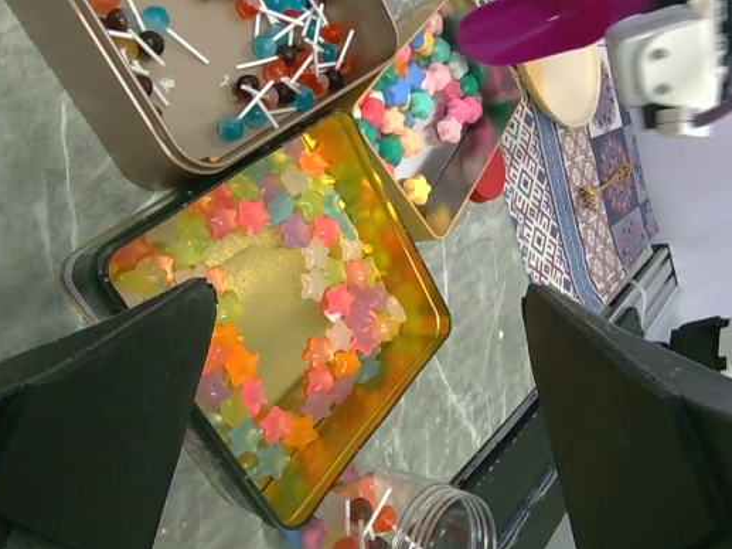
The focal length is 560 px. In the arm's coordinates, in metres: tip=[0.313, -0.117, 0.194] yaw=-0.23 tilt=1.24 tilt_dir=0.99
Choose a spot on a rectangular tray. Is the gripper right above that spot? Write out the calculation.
Rectangular tray: at (276, 327)
Where the gripper would land: (122, 315)
Gap right in the image ≈ 0.090 m
Gap up in the image ≈ -0.003 m
Image right, in the arm's axes = (cos(yaw), sin(yaw)) = (cos(-0.23), sin(-0.23)) = (0.974, -0.228)
Image up, in the arm's axes = (-sin(yaw), cos(yaw)) = (0.228, 0.974)
Move = gap right · image right + gap up · image up = 0.090 · (0.974, -0.228) + (-0.003) · (0.228, 0.974) = (0.087, -0.023) m
New position = tip + move = (0.313, -0.117) + (0.087, -0.023) = (0.400, -0.140) m
Length of the move = √(0.087² + (-0.023)²) = 0.090 m
Lined up (within 0.02 m)? 0.090 ≥ 0.02, so no
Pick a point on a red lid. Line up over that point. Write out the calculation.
Red lid: at (492, 183)
Where the gripper would land: (122, 315)
Gap right in the image ≈ 0.305 m
Gap up in the image ≈ 0.135 m
Image right, in the arm's axes = (cos(yaw), sin(yaw)) = (cos(-0.23), sin(-0.23)) = (0.974, -0.228)
Image up, in the arm's axes = (-sin(yaw), cos(yaw)) = (0.228, 0.974)
Move = gap right · image right + gap up · image up = 0.305 · (0.974, -0.228) + 0.135 · (0.228, 0.974) = (0.328, 0.062) m
New position = tip + move = (0.313, -0.117) + (0.328, 0.062) = (0.641, -0.055) m
Length of the move = √(0.328² + 0.062²) = 0.334 m
Lined up to begin with (within 0.02 m)? 0.334 ≥ 0.02, so no
